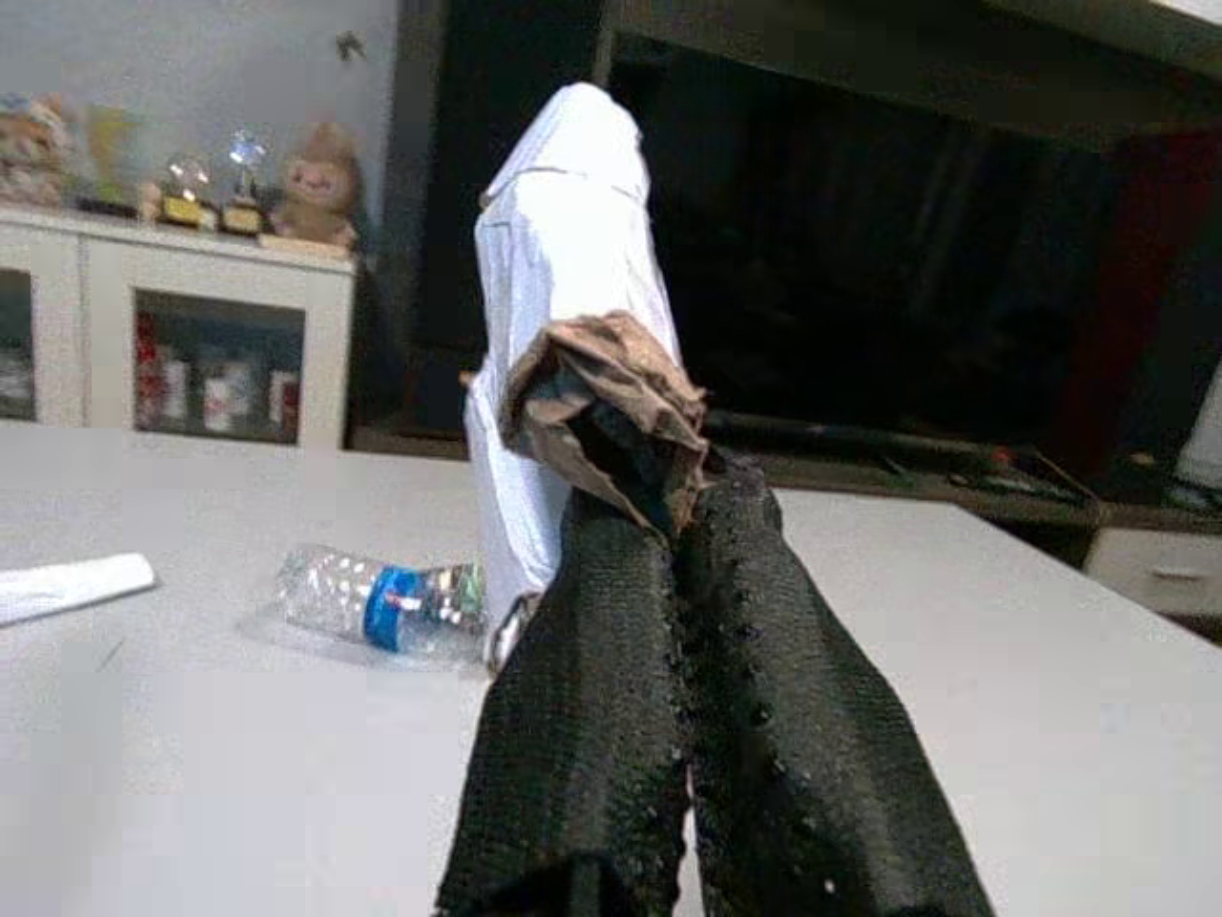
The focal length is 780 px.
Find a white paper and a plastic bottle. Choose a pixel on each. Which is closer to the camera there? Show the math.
White paper: at (562, 230), depth ≈ 11.8 cm
Plastic bottle: at (422, 612), depth ≈ 41.8 cm
Compare the depths: 11.8 < 41.8
Closer: white paper
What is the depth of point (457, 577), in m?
0.44
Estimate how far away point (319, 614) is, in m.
0.44
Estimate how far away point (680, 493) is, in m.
0.09
